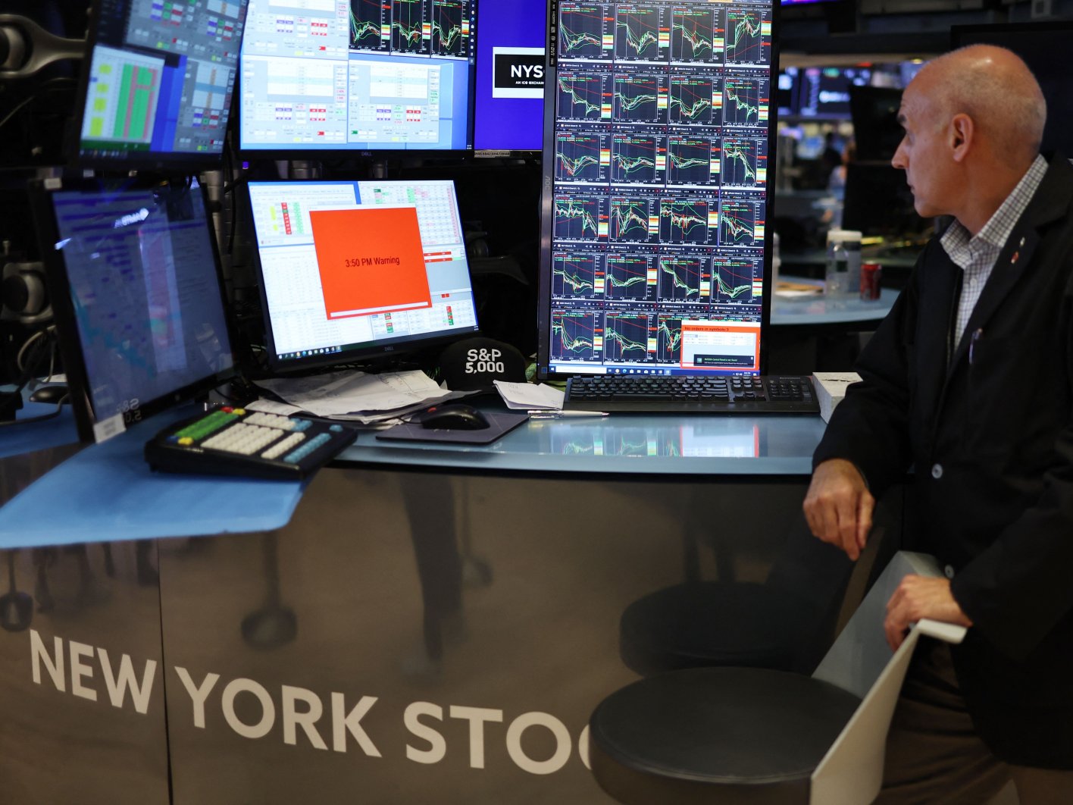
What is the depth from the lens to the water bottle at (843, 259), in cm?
456.6
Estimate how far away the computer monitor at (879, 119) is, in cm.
522.3
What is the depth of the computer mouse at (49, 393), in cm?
227.9
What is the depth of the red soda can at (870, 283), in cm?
438.9
